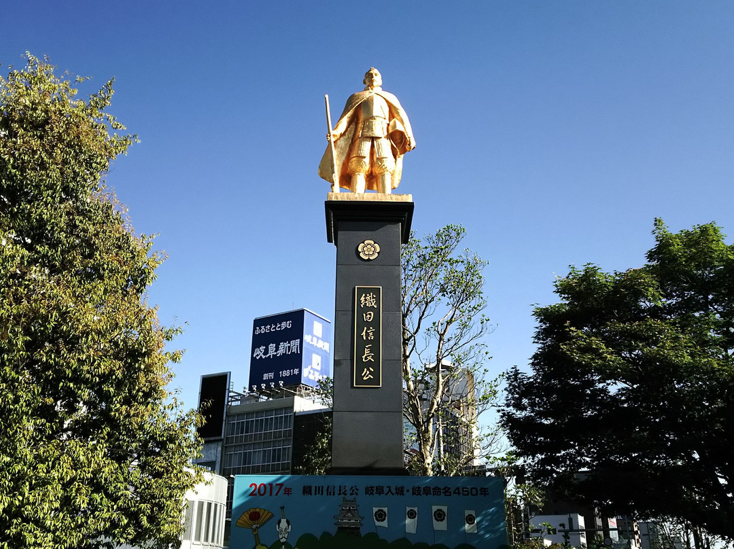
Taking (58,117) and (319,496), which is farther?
(58,117)

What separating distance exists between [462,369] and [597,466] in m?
3.54

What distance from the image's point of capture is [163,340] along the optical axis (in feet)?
31.6

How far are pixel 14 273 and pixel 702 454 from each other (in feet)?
40.1

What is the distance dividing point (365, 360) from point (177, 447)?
9.89 feet

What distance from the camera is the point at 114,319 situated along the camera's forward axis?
29.3ft

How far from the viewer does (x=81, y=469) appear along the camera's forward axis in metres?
8.09

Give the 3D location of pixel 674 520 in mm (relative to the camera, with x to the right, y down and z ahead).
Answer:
(7169, 5728, 14812)

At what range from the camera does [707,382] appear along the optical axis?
1163 cm

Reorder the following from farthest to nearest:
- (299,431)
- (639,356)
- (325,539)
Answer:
(299,431) → (639,356) → (325,539)

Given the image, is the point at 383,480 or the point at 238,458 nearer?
the point at 383,480

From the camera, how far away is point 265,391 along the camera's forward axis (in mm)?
39375

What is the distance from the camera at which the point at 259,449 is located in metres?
40.8

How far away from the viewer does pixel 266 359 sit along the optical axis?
3944 cm

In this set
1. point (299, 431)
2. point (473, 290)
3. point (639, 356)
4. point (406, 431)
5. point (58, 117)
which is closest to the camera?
point (58, 117)

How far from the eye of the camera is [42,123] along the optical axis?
9.73 meters

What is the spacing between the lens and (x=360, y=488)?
809 cm

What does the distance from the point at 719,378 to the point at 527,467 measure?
176 inches

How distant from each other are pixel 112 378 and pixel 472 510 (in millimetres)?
5164

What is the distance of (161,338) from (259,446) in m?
33.1

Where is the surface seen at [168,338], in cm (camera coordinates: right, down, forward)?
(-309, 99, 987)

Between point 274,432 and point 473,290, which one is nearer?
point 473,290

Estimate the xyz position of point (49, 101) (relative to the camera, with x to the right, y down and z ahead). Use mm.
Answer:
(-4903, -2669, 9805)
